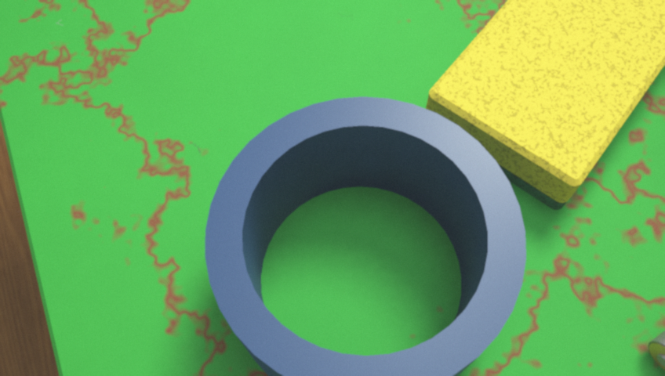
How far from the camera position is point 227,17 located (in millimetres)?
291

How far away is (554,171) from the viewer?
0.227m

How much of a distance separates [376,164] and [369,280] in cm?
4.4

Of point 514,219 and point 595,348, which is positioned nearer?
point 514,219

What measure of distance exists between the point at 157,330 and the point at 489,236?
125 mm

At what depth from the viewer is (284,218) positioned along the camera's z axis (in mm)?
245

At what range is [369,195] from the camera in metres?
0.250

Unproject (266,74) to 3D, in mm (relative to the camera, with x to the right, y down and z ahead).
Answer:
(-30, -50, 277)

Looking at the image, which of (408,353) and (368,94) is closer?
(408,353)

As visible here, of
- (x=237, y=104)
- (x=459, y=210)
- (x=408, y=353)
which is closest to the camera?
(x=408, y=353)

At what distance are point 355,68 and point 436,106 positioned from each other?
4.9 centimetres

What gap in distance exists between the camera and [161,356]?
8.84 inches

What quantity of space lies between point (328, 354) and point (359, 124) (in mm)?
77

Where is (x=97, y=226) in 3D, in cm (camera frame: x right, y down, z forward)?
(-9.3, 1.5, 24.7)

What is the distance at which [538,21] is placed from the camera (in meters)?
0.255

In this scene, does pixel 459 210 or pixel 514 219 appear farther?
pixel 459 210

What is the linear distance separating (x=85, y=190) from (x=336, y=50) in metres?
0.124

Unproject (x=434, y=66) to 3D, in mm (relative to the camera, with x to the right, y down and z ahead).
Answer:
(45, -54, 277)

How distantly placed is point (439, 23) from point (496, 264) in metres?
0.141

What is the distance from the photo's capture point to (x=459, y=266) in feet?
0.774

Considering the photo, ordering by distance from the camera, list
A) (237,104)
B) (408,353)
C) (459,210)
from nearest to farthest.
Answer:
(408,353) < (459,210) < (237,104)

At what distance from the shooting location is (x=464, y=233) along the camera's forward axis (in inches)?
8.69

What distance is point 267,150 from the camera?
20.5 cm
